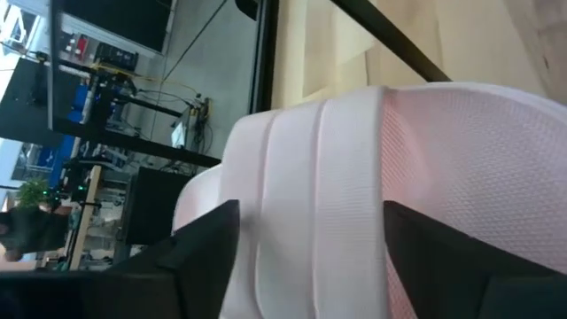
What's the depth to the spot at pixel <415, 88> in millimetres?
104

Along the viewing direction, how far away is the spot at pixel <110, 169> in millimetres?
2502

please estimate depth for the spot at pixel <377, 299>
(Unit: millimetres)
82

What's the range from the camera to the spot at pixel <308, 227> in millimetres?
99

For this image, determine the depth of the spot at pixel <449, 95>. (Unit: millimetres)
98

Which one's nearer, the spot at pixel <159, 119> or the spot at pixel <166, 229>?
spot at pixel <166, 229>

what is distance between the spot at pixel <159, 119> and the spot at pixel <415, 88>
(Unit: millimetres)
3717

